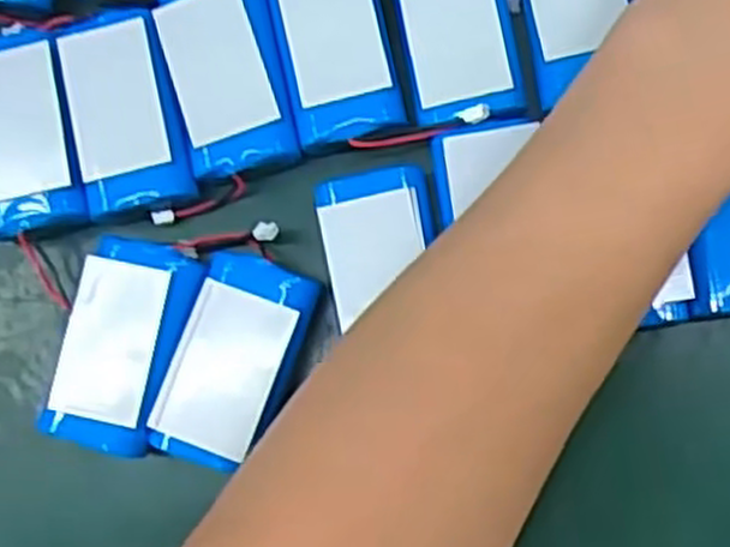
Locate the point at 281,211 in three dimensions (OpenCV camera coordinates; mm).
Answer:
(-28, -21, 327)

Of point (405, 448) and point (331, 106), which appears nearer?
point (405, 448)

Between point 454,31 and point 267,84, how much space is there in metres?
0.064

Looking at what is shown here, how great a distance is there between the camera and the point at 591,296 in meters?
0.232

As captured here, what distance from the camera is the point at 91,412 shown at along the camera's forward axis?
0.311m

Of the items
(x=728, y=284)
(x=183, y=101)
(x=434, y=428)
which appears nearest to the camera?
(x=434, y=428)

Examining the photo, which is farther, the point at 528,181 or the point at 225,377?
the point at 225,377

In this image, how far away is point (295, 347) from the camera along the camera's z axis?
12.04 inches

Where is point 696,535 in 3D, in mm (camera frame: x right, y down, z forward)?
(107, 84, 296)

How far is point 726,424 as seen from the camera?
0.975ft

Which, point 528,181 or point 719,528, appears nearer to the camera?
point 528,181

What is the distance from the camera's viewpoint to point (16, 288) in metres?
0.343

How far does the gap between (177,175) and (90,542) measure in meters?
0.129

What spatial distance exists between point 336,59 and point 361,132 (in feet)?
0.085

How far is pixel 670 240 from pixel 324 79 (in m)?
0.132

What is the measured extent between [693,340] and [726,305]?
1.9 centimetres

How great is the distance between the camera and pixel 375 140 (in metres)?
0.310

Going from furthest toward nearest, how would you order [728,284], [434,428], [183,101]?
1. [183,101]
2. [728,284]
3. [434,428]

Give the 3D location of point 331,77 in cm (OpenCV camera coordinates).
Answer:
(-1.1, -6.4, 31.1)

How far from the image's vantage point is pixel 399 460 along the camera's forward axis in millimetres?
243

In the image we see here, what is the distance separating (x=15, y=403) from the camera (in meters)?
0.336

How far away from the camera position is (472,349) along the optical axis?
0.242 m

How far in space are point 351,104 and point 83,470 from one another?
15.5 cm
